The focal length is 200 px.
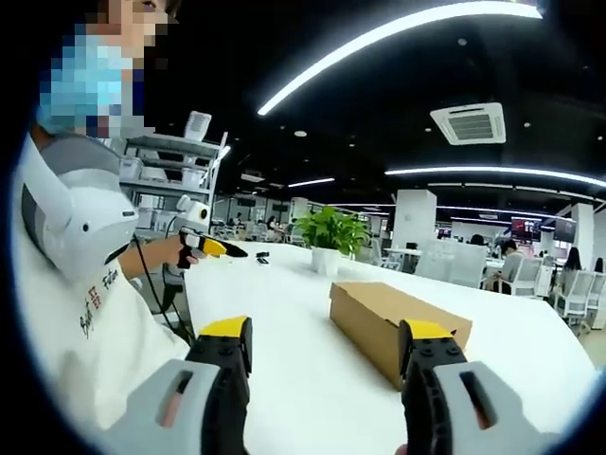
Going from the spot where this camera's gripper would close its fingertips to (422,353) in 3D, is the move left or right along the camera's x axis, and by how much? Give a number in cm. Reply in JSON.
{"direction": "right", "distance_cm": 3.7}

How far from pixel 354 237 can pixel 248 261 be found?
0.569 metres

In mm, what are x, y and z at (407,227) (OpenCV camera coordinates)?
(2304, -62, 4821)

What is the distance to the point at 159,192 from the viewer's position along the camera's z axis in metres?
2.157

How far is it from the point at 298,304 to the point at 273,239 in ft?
16.100

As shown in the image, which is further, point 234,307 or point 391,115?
point 391,115

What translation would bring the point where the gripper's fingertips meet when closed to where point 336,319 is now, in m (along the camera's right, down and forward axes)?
(0.031, 0.159, 0.314)

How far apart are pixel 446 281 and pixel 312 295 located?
0.885m

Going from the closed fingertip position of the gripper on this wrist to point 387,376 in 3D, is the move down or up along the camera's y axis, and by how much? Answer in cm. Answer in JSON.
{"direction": "down", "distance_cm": 17.8}

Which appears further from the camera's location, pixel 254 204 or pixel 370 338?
pixel 254 204

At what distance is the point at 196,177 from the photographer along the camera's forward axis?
2.098 m

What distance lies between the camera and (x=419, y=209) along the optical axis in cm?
477.8

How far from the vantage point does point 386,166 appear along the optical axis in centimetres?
419.3

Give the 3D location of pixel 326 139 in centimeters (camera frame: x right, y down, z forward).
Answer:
(14.1, -171.9, 351.5)

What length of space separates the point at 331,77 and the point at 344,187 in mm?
3729

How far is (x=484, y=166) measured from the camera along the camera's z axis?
8.899 feet

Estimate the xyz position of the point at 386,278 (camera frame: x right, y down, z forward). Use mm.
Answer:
(371, 261, 1025)

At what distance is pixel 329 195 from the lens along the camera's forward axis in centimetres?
558.2

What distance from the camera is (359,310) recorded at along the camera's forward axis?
0.350 meters

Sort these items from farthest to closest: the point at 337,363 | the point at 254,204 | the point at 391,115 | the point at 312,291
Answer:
the point at 254,204
the point at 391,115
the point at 312,291
the point at 337,363

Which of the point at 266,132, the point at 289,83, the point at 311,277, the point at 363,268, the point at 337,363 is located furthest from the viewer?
the point at 266,132

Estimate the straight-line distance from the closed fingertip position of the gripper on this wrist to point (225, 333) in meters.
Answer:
0.074

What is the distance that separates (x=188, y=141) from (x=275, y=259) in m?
1.875

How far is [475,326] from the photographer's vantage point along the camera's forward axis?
391mm

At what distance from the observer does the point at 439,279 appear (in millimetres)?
1047

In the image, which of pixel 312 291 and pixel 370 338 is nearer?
pixel 370 338

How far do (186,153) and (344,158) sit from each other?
3.212 meters
